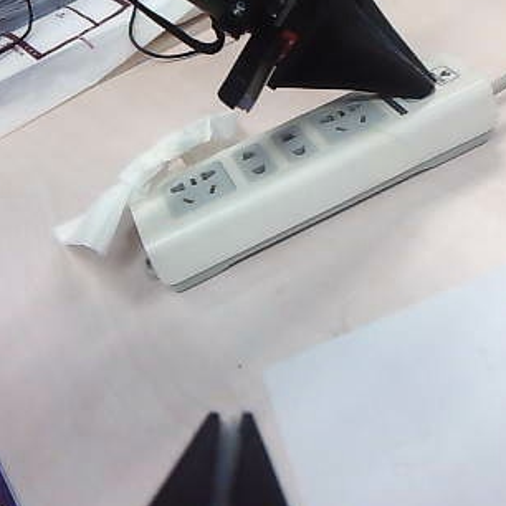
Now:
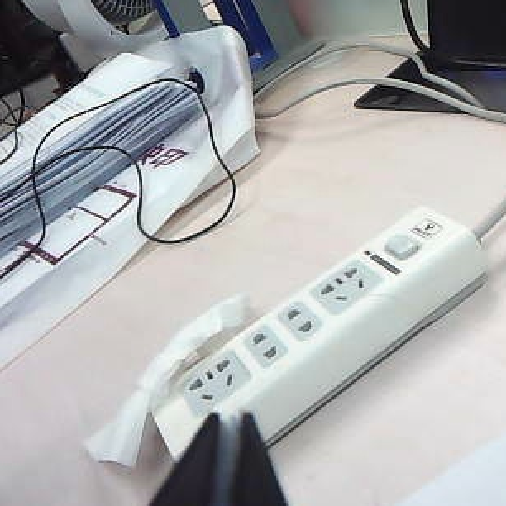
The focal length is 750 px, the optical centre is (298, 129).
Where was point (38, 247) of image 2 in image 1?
[23, 40]
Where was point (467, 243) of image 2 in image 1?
[480, 96]
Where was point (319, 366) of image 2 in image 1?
[307, 189]
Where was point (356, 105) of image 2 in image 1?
out of view
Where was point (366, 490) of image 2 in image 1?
[337, 309]
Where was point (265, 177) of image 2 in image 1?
hidden
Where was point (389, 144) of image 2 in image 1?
out of view
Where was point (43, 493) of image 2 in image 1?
[9, 271]
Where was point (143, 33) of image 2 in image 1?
out of view
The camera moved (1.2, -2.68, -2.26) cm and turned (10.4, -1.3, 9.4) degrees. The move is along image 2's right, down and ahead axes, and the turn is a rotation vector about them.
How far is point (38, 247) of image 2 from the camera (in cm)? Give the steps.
In image 1: (23, 40)
Lens distortion: small
Corrected for the turn = (23, 40) rotated by (-10.4, 1.3, -9.4) degrees = (42, 221)
Shift in y = 221 - 247 = -26 px
Pixels from centre = 221 - 129 = 92 px
Depth = (focal length * move down - pixels from centre * move ahead) / shift = (750 * (-2.68) - 92 * (-2.26)) / (-26) = (-2010 - (-207.92)) / (-26) = -1802.08 / (-26) = 69.3 cm
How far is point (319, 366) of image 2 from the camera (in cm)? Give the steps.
In image 1: (307, 189)
Lens distortion: small
Corrected for the turn = (307, 189) rotated by (-10.4, 1.3, -9.4) degrees = (346, 325)
Shift in y = 325 - 366 = -41 px
Pixels from centre = 325 - 129 = 196 px
Depth = (focal length * move down - pixels from centre * move ahead) / shift = (750 * (-2.68) - 196 * (-2.26)) / (-41) = (-2010 - (-442.96)) / (-41) = -1567.04 / (-41) = 38.2 cm
